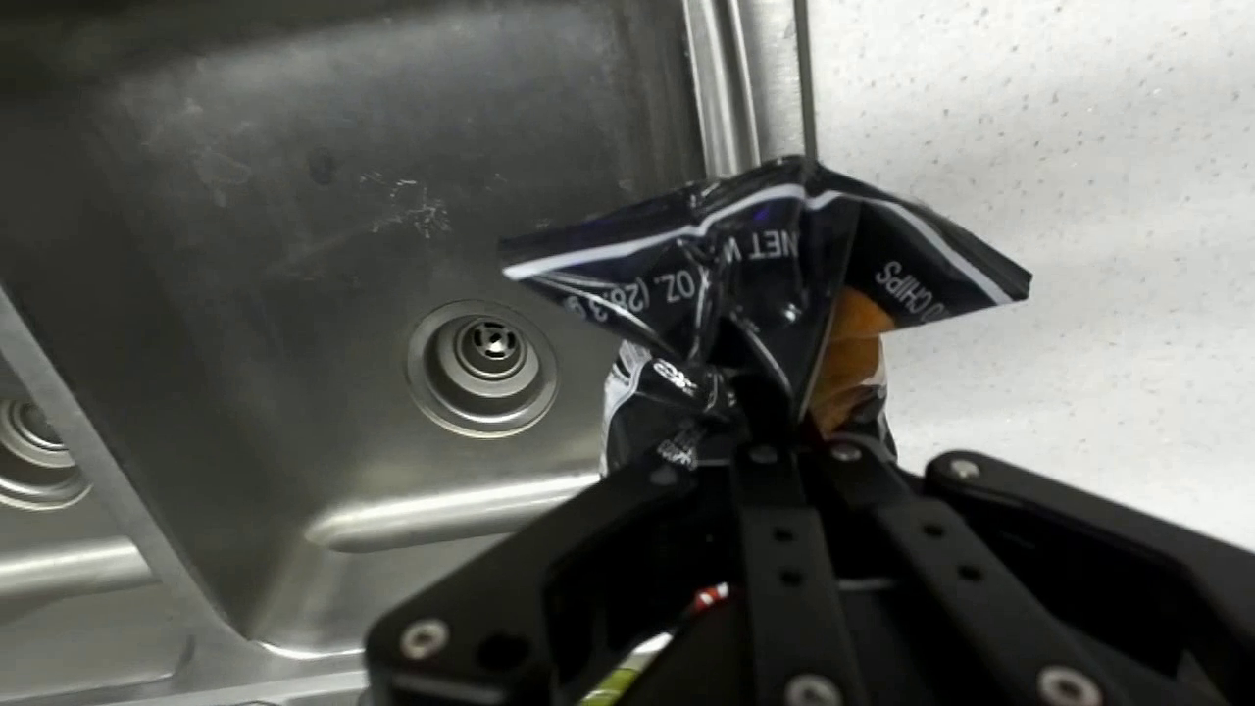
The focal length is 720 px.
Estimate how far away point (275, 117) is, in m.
0.443
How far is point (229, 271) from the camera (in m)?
0.488
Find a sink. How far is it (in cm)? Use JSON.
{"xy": [730, 109], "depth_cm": 31.9}
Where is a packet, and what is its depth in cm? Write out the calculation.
Location: (750, 259)
Opposite edges: (739, 175), (805, 412)
Apparent span = sqrt((805 - 739)^2 + (412 - 175)^2) = 246 px
True span: about 4.8 cm
Depth = focal length * true span / apparent span = 720 * 4.8 / 246 = 14.0 cm
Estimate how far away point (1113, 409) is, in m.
0.395
